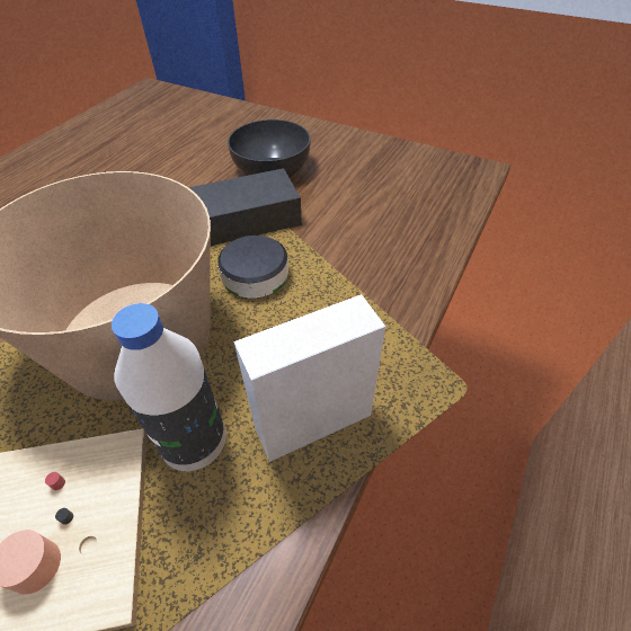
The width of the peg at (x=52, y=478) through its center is 12 millimetres.
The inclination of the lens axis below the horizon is 49 degrees.
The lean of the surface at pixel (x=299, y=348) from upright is 90 degrees.
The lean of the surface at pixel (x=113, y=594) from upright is 90 degrees.
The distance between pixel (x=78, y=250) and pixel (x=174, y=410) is 278 millimetres.
